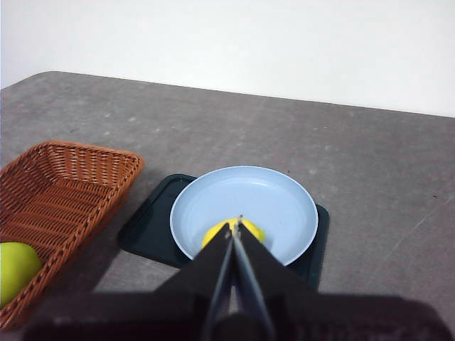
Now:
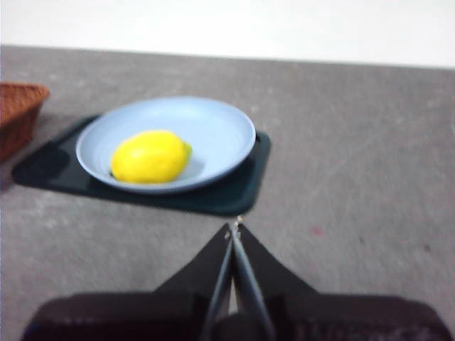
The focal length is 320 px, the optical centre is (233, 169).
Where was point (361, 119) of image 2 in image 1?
[415, 193]
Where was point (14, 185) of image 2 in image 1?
[121, 250]
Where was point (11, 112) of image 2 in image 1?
[119, 189]
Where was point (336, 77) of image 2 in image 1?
[392, 133]
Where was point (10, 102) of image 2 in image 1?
[110, 167]
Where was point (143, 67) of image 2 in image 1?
[209, 111]
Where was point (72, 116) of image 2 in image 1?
[155, 172]
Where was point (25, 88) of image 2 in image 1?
[124, 158]
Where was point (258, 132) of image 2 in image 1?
[317, 205]
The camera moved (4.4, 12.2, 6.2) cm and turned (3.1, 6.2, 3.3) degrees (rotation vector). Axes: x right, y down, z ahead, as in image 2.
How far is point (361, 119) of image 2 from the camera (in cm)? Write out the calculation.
In image 1: (415, 193)
Lens distortion: small
Corrected for the turn = (415, 193) rotated by (-3.1, -6.2, -3.3) degrees = (374, 200)
Shift in y = 200 - 119 = 81 px
Pixels from centre = 200 - 169 = 31 px
Depth = (focal length * move down - pixels from centre * move ahead) / shift = (320 * 12.2 - 31 * 6.2) / 81 = (3904 - 192.2) / 81 = 3711.8 / 81 = 45.8 cm
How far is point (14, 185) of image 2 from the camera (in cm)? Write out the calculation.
In image 1: (121, 250)
Lens distortion: small
Corrected for the turn = (121, 250) rotated by (-3.1, -6.2, -3.3) degrees = (84, 281)
Shift in y = 281 - 185 = 96 px
Pixels from centre = 281 - 169 = 112 px
Depth = (focal length * move down - pixels from centre * move ahead) / shift = (320 * 12.2 - 112 * 6.2) / 96 = (3904 - 694.4) / 96 = 3209.6 / 96 = 33.4 cm
